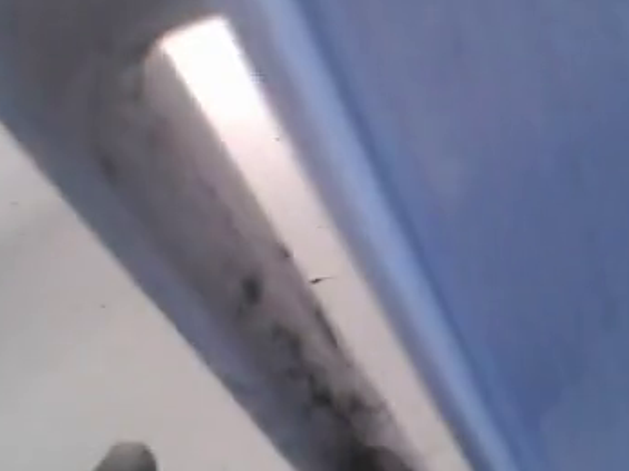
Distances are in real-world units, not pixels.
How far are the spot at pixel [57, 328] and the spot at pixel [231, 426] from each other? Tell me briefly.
Estimated: 0.11m.
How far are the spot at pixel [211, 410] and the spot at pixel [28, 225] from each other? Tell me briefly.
Estimated: 0.18m.
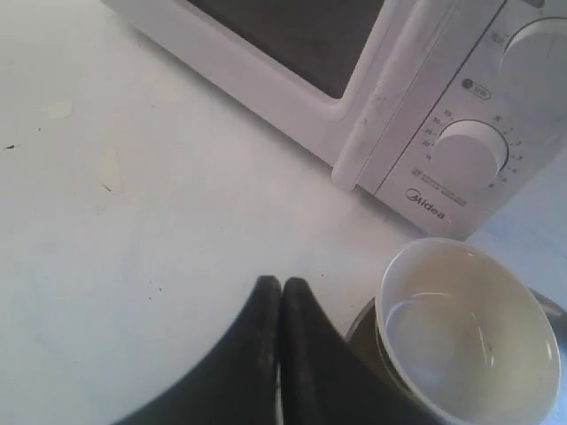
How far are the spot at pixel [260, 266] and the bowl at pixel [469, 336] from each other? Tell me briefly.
Estimated: 0.16m.
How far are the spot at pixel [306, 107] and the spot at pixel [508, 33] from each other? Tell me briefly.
Estimated: 0.16m.
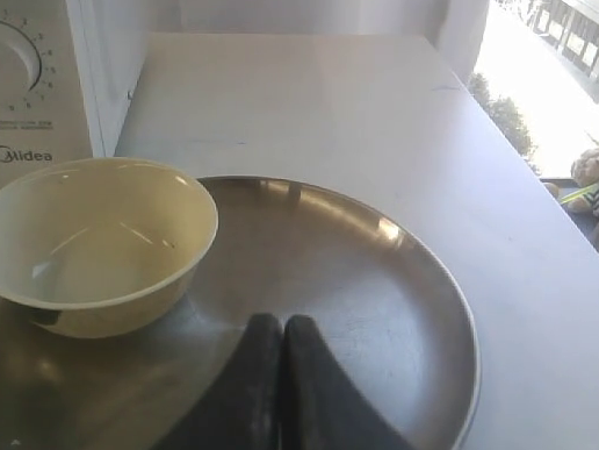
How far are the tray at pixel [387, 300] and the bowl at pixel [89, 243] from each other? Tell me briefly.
Estimated: 0.18m.
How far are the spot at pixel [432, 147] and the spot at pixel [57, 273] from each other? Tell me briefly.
Estimated: 0.30m.
